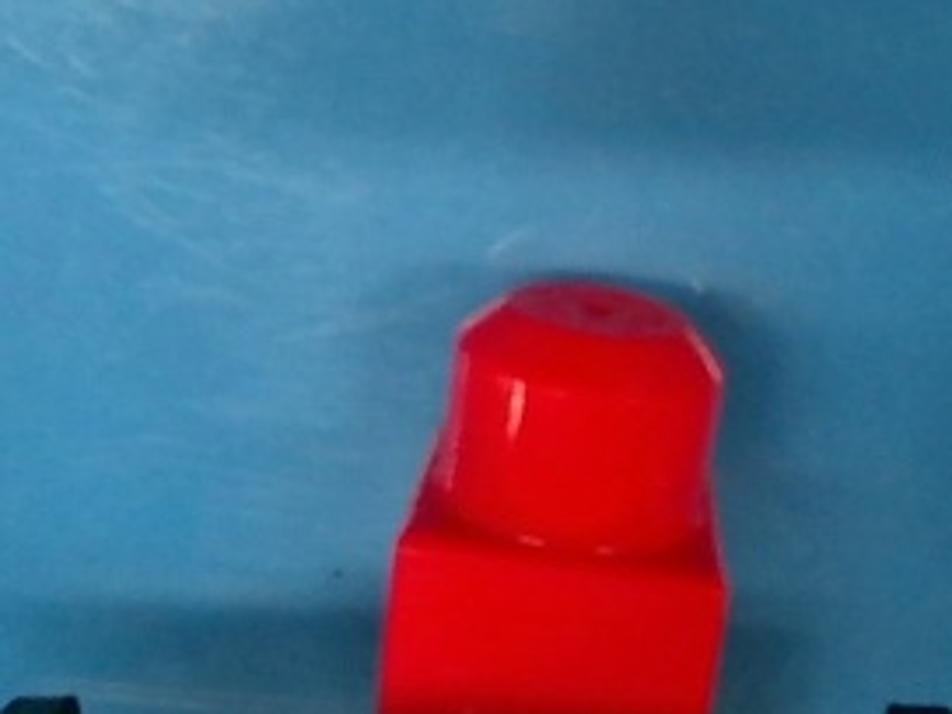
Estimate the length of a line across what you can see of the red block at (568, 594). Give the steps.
Physical size ≈ 3.0 cm
Edge pixels: (397, 570), (723, 617)
Apparent size = √((723 − 397)² + (617 − 570)²) = 329 px
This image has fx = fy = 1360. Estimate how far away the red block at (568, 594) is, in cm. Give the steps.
Depth = focal length × physical size / apparent size = 1360 × 3.0 / 329 = 12.4 cm
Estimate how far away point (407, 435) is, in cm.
15.1
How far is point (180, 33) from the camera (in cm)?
14.1
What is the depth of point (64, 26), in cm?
14.1
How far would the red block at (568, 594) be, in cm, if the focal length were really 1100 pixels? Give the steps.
Depth = focal length × physical size / apparent size = 1100 × 3.0 / 329 = 10.0 cm
